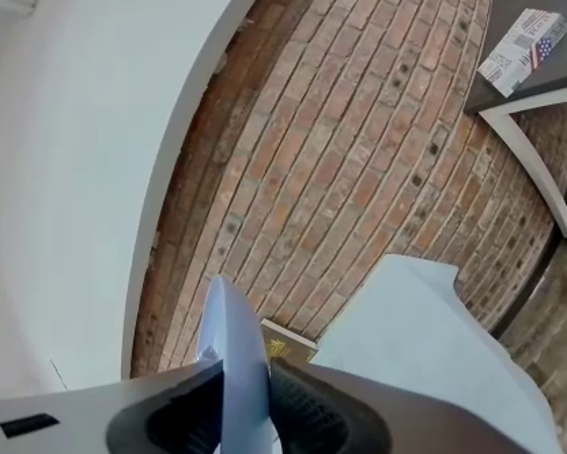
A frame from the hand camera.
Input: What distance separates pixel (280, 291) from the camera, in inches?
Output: Pixel (280, 291) sits about 25.5 inches away.
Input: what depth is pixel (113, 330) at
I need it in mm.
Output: 592 millimetres or so.
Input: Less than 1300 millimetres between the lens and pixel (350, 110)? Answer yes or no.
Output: Yes
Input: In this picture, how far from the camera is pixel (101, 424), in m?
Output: It's 0.026 metres away.
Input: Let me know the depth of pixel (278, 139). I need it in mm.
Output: Depth: 561 millimetres.
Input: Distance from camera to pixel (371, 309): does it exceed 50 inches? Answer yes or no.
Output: No
